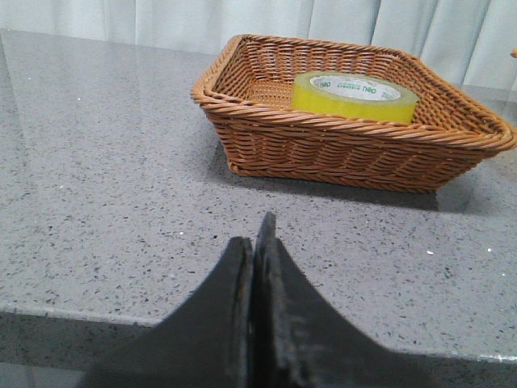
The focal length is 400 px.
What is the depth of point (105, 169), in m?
0.31
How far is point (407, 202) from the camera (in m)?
0.31
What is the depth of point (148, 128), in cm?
39.3
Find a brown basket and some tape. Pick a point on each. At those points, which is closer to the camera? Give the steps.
Brown basket: at (270, 139), depth ≈ 28.3 cm
Tape: at (320, 92), depth ≈ 33.0 cm
Depths: 28.3 < 33.0
Answer: brown basket
